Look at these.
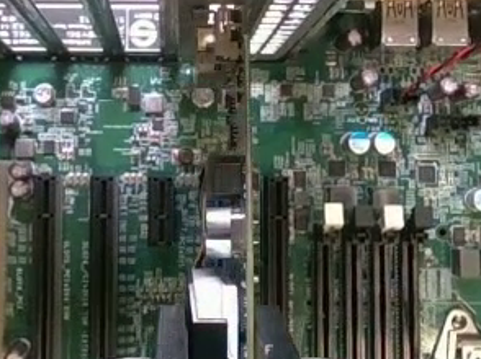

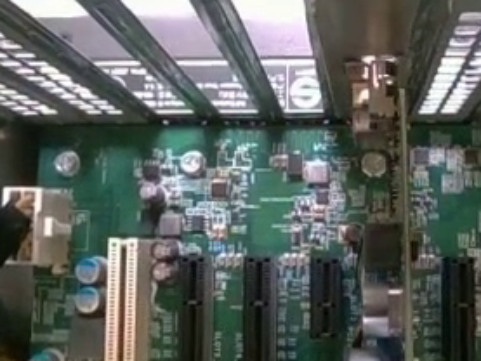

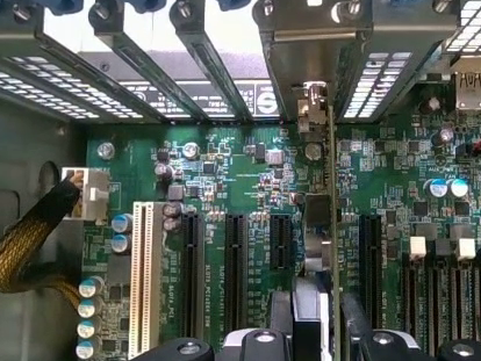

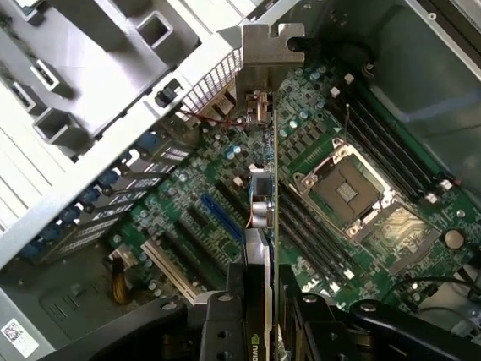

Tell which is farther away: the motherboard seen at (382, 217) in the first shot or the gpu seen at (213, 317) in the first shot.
That's the motherboard.
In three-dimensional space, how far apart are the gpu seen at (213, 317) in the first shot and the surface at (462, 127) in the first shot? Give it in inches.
About 5.6in apart.
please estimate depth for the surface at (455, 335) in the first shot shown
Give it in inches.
About 9.6in.
